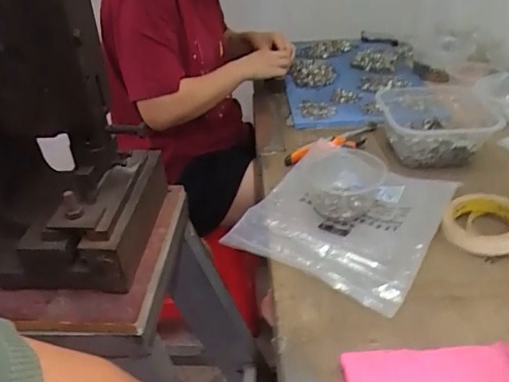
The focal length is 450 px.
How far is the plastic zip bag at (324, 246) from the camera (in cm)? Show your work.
Edge pixels: (246, 211), (412, 284)
Physical size ≈ 25.0 cm
Size in the image = sqrt((412 - 246)^2 + (284 - 211)^2) = 181 px
Depth = focal length * physical size / size in the image = 450 * 25.0 / 181 = 62.2 cm
